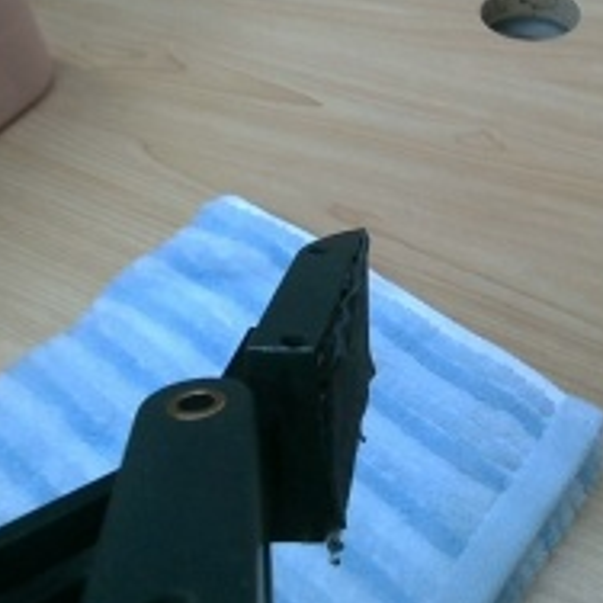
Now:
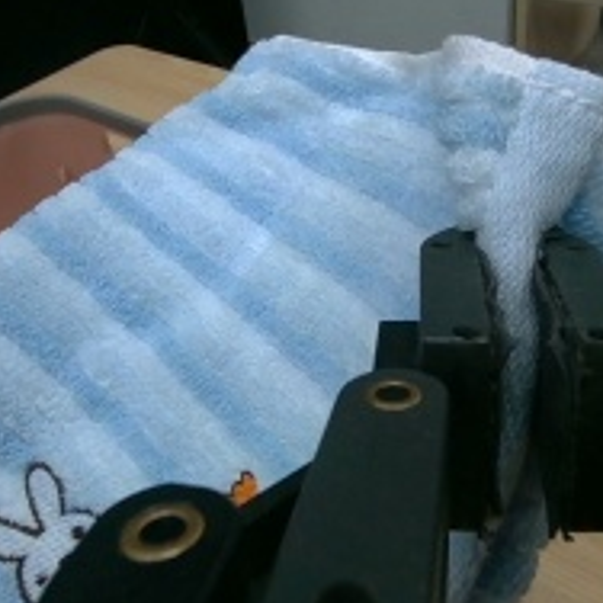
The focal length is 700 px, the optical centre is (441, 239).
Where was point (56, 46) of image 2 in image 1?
out of view
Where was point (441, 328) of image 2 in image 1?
on the gripper
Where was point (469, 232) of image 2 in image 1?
moved
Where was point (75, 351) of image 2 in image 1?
out of view
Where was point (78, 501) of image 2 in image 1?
out of view
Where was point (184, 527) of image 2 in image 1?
on the gripper
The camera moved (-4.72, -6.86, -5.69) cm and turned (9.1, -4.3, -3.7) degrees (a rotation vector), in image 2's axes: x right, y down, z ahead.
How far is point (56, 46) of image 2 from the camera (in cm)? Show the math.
Match in image 1: out of view, so can't triangulate
Depth by eye ≈ 141.5 cm
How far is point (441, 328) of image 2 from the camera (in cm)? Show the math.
Match in image 1: it moves with the camera, so can't triangulate
Depth by eye ≈ 8.2 cm
